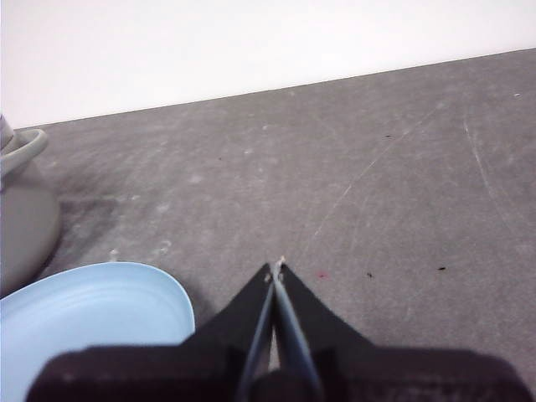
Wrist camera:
In the left-right direction, the light-blue plate @ column 88, row 322 is displaced from the claw by 14.4cm to the left.
From the hand's current position, the sage-green steamer @ column 23, row 213 is to the left.
The forward distance from the fingertips along the gripper's axis to the sage-green steamer @ column 23, row 213 is 18.9cm.
The z-distance from the camera to the light-blue plate @ column 88, row 322 is 29.4cm.
